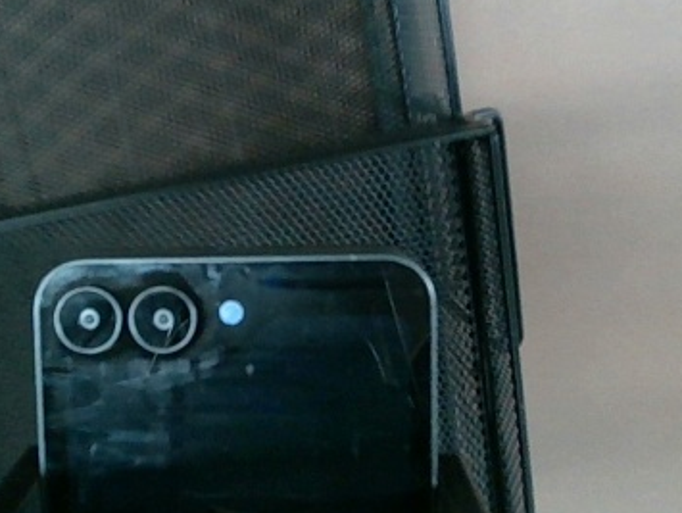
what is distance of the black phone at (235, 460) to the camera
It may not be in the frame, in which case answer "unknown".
Approximately 5.7 in.
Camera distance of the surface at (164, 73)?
Approximately 13.8 in.
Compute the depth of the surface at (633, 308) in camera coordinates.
Approximately 17.6 in.
